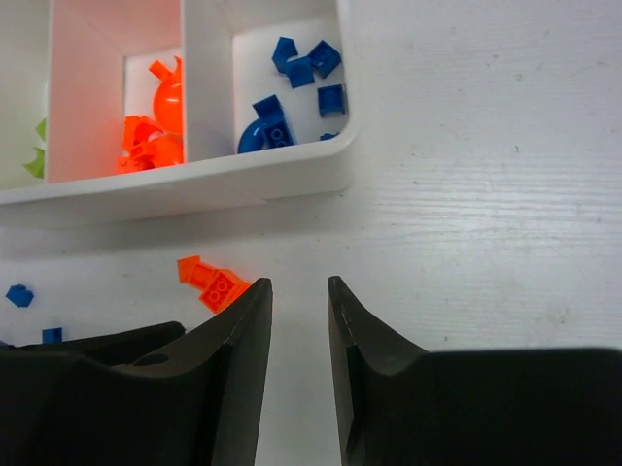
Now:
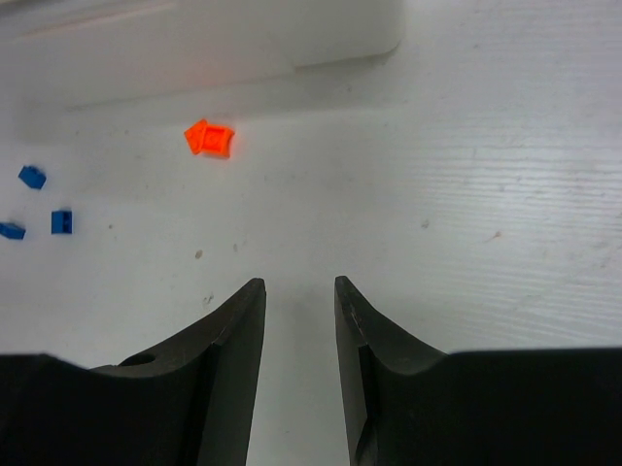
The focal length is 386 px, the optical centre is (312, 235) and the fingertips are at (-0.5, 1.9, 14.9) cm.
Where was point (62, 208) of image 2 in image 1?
[52, 325]
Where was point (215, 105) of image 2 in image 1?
[202, 236]
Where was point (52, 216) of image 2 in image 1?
[43, 334]
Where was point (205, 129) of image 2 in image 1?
[195, 265]
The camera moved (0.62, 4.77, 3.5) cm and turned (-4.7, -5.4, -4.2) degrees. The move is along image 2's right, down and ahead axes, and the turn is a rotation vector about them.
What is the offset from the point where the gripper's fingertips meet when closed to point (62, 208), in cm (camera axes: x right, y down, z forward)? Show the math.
In image 1: (52, 325)
Lens distortion: small
With the camera's turn undone = (52, 325) rotated by (4.7, 5.4, 4.2) degrees = (101, 272)
Parallax in y = 272 - 208 = 64 px
Pixels from centre = 272 - 235 = 37 px
Depth = (focal length · move down - pixels from centre · move ahead) / parallax = (386 · 4.77 - 37 · 3.5) / 64 = (1841.22 - 129.5) / 64 = 1711.72 / 64 = 26.7 cm
Right of the camera ≈ -17.6 cm
Down from the camera ≈ -1.9 cm
Offset = (right, down, depth) - fingertips = (-17.6, -1.9, 26.7) - (-0.5, 1.9, 14.9) = (-17.1, -3.8, 11.8) cm
Between the fingers? no
